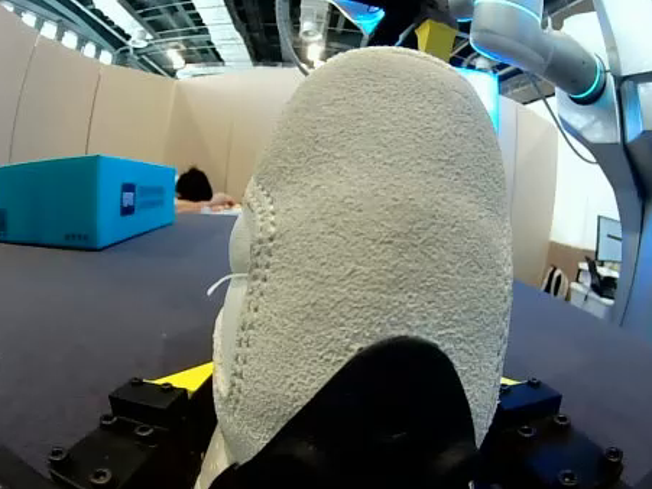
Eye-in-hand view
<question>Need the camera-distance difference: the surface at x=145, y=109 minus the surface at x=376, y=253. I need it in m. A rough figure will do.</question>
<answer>2.1 metres</answer>
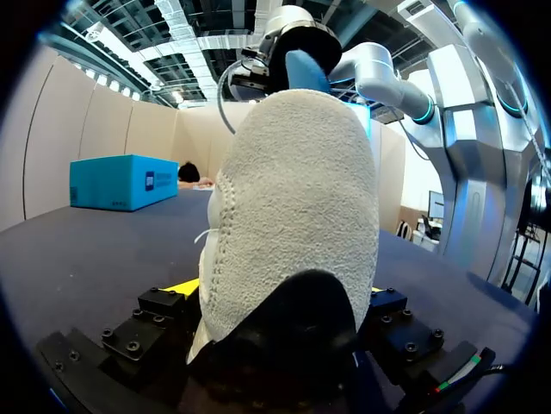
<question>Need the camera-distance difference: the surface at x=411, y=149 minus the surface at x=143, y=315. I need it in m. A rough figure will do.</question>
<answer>2.3 metres</answer>
